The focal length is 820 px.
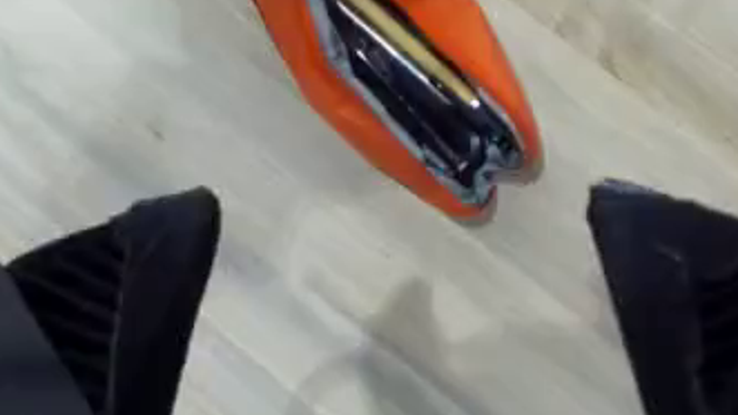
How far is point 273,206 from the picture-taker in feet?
1.729

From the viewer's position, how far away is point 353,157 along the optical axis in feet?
1.722

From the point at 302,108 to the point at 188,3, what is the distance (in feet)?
0.346

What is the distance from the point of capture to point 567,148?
1.688ft

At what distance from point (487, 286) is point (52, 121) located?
30.3cm

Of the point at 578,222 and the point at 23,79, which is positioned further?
the point at 23,79

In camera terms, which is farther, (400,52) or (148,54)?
(148,54)

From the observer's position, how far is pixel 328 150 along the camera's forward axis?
1.728ft

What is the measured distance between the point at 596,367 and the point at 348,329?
15.4 cm

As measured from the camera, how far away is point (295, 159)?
528 mm

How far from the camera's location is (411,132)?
47.9cm

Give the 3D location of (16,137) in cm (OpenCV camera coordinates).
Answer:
(-23.1, -4.7, 54.4)

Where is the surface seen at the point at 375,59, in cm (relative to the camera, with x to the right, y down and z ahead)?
(0.4, -9.0, 48.9)

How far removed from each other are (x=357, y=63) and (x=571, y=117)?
14.2 cm

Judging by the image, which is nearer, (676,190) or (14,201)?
(676,190)

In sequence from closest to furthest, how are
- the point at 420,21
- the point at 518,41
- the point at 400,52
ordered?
the point at 420,21
the point at 400,52
the point at 518,41

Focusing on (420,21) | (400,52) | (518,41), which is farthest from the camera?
(518,41)

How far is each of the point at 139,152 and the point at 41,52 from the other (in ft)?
0.319

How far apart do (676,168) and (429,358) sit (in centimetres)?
19.6

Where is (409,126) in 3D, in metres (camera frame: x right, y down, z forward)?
(0.024, -0.049, 0.482)

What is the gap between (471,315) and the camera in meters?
0.513

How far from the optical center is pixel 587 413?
0.503 metres

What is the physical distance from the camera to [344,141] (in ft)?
1.726
